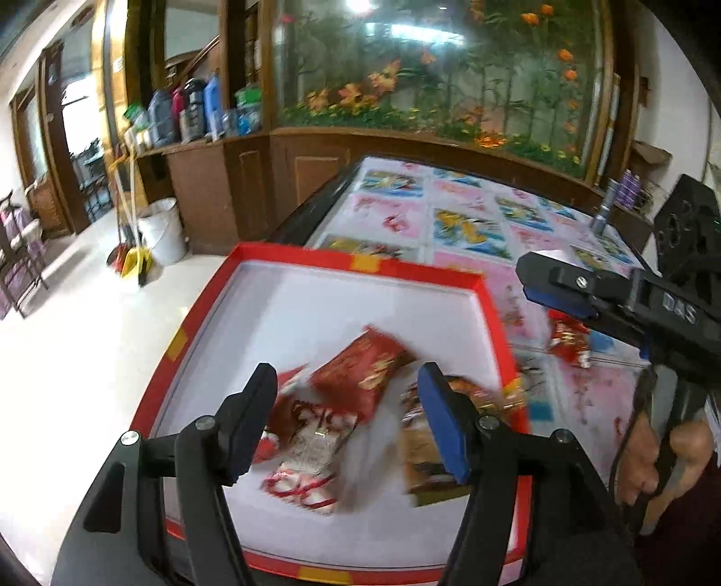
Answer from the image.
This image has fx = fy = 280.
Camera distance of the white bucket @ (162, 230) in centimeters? 143.6 centimeters
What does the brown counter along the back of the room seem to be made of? It seems to be made of wood.
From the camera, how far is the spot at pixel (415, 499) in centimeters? 10.8 centimeters
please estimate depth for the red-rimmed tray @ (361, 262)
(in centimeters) 27.9 centimeters
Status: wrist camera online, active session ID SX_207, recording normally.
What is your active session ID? SX_207
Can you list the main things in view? I can see a tray with shiny packets in it, a table with a patterned cover, a bucket, cleaning tools, bottles on a wooden counter, a flowery glass panel, a chair, and a hand holding a black gripper device.
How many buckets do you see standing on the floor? There is one bucket on the floor.
